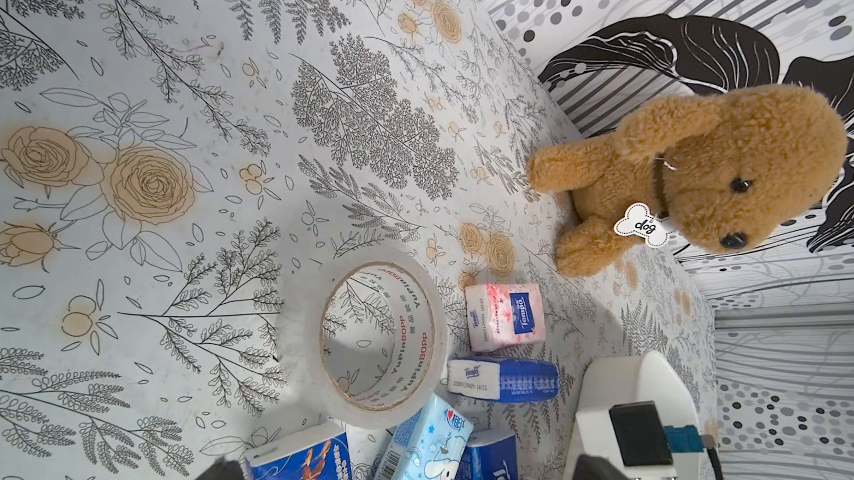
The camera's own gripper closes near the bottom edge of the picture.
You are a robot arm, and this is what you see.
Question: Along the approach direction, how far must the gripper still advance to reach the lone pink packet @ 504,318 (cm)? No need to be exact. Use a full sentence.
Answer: The fingertips would come level with the lone pink packet @ 504,318 after a forward move of 19 cm.

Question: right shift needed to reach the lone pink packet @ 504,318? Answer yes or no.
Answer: yes

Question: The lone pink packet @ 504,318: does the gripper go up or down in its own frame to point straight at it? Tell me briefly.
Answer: The gripper should go down.

